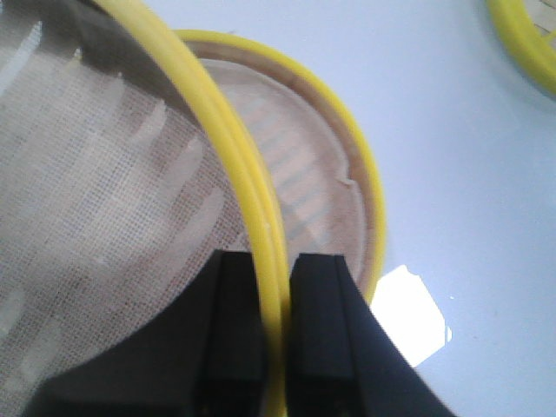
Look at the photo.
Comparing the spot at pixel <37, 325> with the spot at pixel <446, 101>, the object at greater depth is the spot at pixel <446, 101>.
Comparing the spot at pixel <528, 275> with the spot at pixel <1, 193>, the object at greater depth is the spot at pixel <528, 275>.
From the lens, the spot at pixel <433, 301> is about 30.2 cm away.
